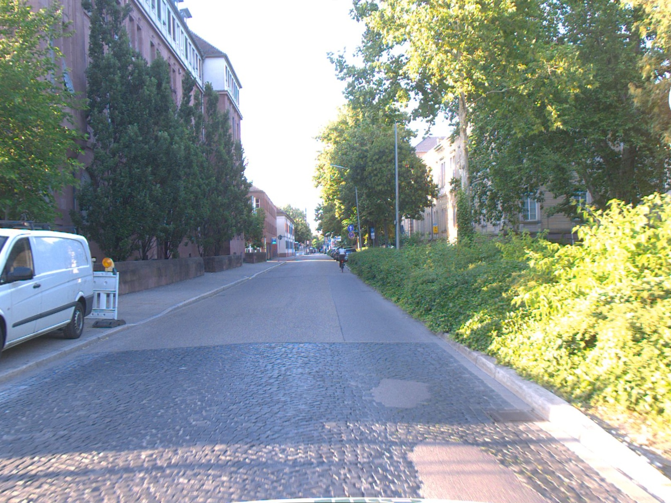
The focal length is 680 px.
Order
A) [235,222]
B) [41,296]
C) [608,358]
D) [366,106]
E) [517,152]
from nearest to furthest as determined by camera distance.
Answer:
[608,358] < [41,296] < [366,106] < [517,152] < [235,222]

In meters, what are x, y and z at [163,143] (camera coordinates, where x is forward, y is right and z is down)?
(26.39, -6.73, -4.01)

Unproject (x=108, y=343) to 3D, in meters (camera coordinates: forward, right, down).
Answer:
(13.15, -4.41, 1.70)

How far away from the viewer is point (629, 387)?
6.00 meters

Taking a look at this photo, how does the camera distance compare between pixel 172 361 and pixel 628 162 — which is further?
pixel 628 162

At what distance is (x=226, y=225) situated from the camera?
53.6 m

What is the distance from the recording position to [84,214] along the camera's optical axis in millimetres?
25231

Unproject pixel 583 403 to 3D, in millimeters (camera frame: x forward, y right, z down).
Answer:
(6454, 2360, 1378)

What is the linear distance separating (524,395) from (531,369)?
38 centimetres

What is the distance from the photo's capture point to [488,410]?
7046 mm

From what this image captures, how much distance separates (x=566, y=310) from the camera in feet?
28.9

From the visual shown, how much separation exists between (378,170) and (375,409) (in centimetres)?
3857

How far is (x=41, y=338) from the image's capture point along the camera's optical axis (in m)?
10.6

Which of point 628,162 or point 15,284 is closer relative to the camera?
point 15,284

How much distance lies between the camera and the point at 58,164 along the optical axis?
13347mm

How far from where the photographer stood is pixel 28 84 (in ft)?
42.2

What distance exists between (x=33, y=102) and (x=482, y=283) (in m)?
9.75

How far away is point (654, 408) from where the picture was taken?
5601 millimetres

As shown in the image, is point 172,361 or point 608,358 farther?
point 172,361

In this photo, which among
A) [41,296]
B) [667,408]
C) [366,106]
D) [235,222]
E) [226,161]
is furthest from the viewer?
[235,222]

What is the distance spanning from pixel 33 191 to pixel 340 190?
59894 millimetres

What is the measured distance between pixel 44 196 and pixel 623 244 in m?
10.6

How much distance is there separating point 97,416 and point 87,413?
0.21 meters
